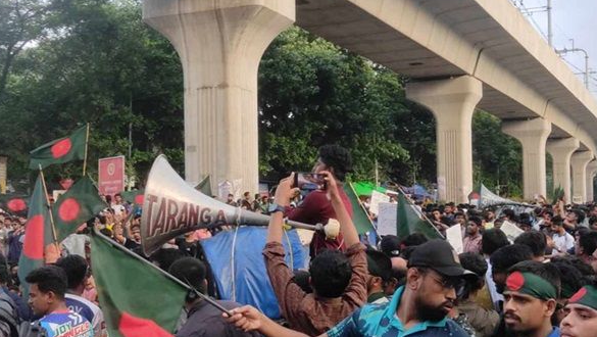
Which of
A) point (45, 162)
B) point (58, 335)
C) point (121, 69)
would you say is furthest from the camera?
point (121, 69)

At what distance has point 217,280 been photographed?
19.3ft

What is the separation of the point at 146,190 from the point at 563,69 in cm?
3061

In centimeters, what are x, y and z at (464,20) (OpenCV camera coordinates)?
(481, -425, 2208)

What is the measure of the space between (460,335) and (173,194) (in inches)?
82.6

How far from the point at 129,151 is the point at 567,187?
3553 centimetres

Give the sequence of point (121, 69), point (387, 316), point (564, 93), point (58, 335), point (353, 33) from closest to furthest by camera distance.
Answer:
point (387, 316) → point (58, 335) → point (353, 33) → point (121, 69) → point (564, 93)

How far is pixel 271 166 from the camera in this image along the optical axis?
30.4 m

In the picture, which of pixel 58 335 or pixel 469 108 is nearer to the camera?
pixel 58 335

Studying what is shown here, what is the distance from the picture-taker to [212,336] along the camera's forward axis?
3.96 meters

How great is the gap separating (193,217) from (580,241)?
3.76 meters

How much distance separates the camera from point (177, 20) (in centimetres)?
1538

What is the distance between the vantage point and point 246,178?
15270 mm

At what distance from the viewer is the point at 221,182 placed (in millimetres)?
14971

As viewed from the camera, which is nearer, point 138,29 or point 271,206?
point 271,206

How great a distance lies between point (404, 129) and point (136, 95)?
15812 mm

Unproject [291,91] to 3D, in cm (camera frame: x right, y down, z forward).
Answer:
(-26, -298, 2986)

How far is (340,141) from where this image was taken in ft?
106

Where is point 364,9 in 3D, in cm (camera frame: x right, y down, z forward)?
(153, -364, 1772)

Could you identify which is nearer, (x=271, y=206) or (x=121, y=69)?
(x=271, y=206)

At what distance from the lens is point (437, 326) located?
2.95m

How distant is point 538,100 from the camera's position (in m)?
34.2

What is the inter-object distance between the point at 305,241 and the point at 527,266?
12.2ft
